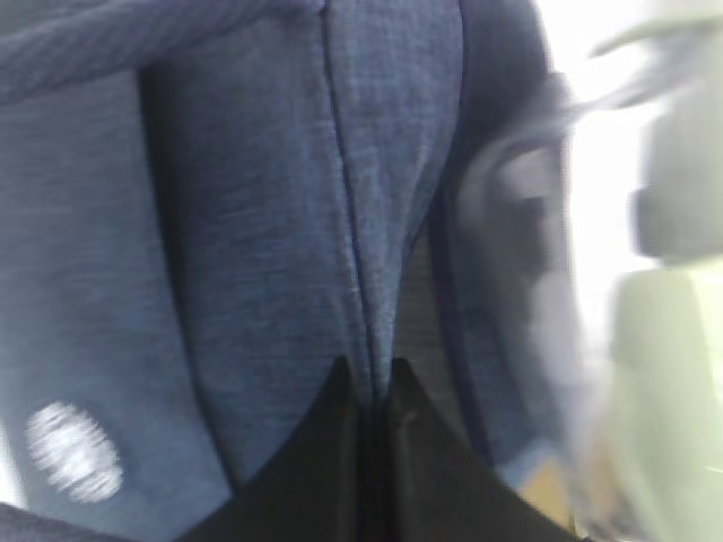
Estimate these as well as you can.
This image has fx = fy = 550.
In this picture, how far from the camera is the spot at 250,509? 6.7 cm.
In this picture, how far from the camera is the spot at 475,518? 6.5 cm.
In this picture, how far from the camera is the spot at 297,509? 6.7 cm.
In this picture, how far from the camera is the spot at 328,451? 8.1 cm.
